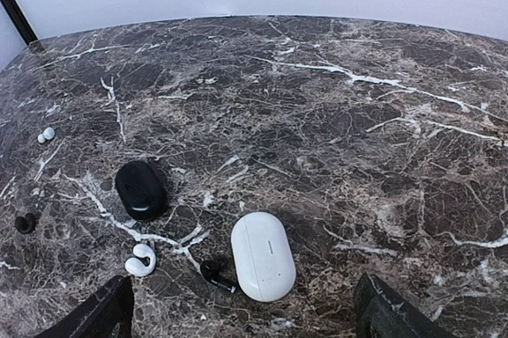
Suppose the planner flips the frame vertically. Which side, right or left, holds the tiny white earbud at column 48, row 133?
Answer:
left
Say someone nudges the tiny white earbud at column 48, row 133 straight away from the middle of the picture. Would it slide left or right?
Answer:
left
